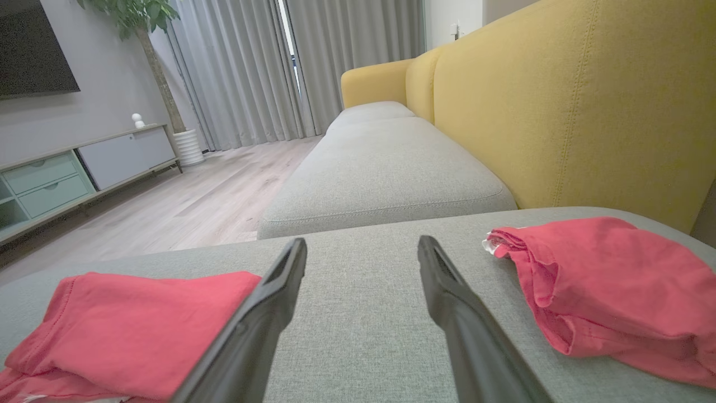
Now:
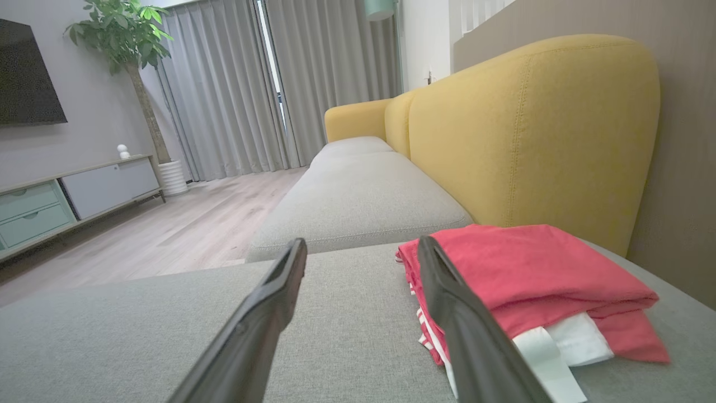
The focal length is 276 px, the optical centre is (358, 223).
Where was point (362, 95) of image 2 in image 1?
[381, 57]
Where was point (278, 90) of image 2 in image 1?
[292, 53]
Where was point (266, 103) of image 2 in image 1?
[280, 67]
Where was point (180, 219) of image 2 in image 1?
[197, 190]
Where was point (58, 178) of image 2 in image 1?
[75, 148]
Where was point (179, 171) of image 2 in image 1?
[195, 140]
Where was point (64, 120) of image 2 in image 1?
[76, 88]
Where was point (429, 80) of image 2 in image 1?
[457, 36]
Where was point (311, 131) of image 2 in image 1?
[327, 97]
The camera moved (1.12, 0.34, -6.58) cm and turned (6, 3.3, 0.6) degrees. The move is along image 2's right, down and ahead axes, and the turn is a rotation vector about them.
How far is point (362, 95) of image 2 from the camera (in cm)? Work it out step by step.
In image 1: (381, 57)
Lens distortion: small
With the camera's turn undone = (381, 57) rotated by (-6, -3.3, -0.6) degrees = (363, 94)
Disparity in x = 363 - 362 = 1 px, too small to triangulate
Depth ≈ 341.6 cm
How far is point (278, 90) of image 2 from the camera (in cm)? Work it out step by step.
In image 1: (292, 53)
Lens distortion: small
With the camera's turn undone = (292, 53) rotated by (-6, -3.3, -0.6) degrees = (278, 89)
Disparity in y = 89 - 90 = -1 px, too small to triangulate
Depth ≈ 340.2 cm
